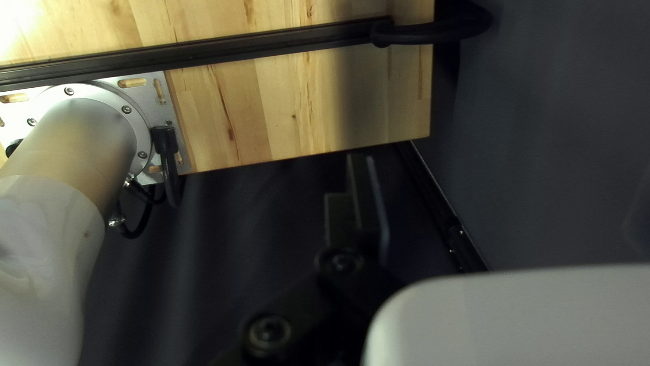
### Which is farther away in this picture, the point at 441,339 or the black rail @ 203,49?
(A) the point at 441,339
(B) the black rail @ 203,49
B

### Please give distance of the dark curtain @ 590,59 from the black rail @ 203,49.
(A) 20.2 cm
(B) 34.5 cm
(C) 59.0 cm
B

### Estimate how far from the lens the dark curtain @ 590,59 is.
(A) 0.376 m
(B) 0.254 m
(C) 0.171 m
A

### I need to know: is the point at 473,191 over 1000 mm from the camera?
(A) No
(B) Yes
A

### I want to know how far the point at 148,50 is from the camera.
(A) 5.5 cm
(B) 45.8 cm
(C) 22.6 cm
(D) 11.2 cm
B

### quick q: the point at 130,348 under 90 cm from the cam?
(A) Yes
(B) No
A

